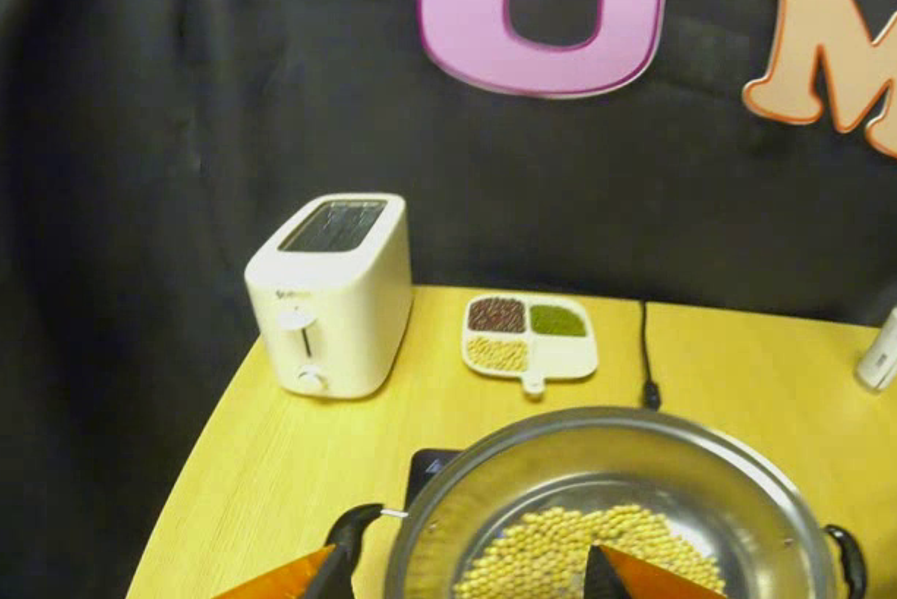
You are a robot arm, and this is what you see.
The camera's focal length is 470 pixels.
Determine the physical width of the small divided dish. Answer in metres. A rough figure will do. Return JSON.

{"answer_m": 0.16}

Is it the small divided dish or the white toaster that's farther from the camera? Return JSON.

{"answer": "small divided dish"}

